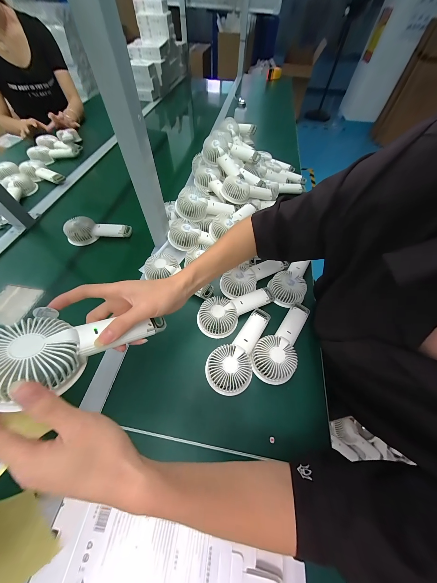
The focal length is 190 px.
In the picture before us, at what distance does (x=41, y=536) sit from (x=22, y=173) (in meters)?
0.914

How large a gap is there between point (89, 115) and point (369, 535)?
1.559m

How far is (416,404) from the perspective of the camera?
0.191 metres

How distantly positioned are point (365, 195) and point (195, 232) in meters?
0.368

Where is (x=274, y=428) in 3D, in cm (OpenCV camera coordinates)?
(9.8, 24.2, 33.2)

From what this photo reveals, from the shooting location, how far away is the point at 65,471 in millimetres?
154

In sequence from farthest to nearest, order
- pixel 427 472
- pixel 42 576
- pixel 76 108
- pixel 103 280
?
pixel 76 108 > pixel 103 280 > pixel 42 576 > pixel 427 472

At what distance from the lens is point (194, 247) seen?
19.54 inches

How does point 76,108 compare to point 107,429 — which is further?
point 76,108

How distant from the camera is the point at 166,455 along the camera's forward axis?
30.0 cm

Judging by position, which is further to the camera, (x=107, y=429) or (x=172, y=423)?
(x=172, y=423)

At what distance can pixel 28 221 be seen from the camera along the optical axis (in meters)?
0.561

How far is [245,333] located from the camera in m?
0.382

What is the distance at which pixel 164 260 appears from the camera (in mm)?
462

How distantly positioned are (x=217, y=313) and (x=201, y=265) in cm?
12.6

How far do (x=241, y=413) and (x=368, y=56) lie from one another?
281.0 centimetres

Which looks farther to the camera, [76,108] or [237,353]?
[76,108]

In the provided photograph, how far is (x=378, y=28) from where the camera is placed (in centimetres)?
141.4

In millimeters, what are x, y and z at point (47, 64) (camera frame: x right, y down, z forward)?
(-783, -1036, 858)

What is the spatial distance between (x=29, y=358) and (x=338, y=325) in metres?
0.363

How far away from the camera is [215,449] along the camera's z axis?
0.310 m

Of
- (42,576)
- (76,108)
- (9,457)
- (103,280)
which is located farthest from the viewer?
(76,108)

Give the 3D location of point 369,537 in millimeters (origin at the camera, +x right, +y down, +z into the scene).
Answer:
(138, 224, 171)
